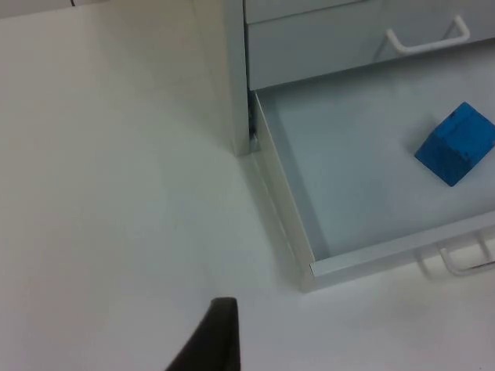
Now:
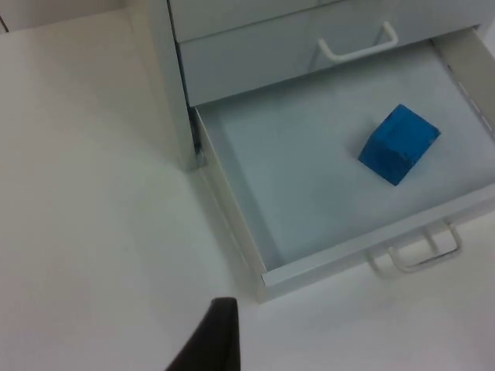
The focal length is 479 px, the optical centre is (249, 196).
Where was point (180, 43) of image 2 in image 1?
[249, 24]
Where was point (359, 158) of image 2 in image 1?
[416, 156]
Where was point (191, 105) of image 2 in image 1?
[251, 89]
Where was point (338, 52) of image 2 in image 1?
[406, 43]
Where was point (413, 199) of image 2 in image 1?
[469, 202]
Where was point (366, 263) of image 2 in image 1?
[414, 263]
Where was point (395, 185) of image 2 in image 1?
[451, 185]
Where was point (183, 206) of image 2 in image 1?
[233, 189]
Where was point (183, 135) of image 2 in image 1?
[240, 119]
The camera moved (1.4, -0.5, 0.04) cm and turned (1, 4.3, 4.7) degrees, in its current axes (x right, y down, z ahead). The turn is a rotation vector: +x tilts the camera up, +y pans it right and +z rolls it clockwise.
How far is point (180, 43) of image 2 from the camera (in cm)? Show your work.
Match in image 1: (249, 24)
Lens distortion: small
With the camera's turn undone = (249, 24) rotated by (-1, -4.3, -4.7) degrees = (199, 35)
Shift in x = 199 - 180 = 19 px
Pixels from centre = 199 - 249 = -50 px
Depth = (focal length * move right - pixels from centre * move ahead) / shift = (479 * 1.4 - (-50) * 0.04) / 19 = (670.6 - (-2)) / 19 = 672.6 / 19 = 35.4 cm
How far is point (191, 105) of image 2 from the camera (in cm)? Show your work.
Match in image 1: (251, 89)
Lens distortion: small
With the camera's turn undone = (251, 89) rotated by (-1, -4.3, -4.7) degrees = (207, 99)
Shift in x = 207 - 191 = 16 px
Pixels from centre = 207 - 249 = -42 px
Depth = (focal length * move right - pixels from centre * move ahead) / shift = (479 * 1.4 - (-42) * 0.04) / 16 = (670.6 - (-1.68)) / 16 = 672.28 / 16 = 42.0 cm
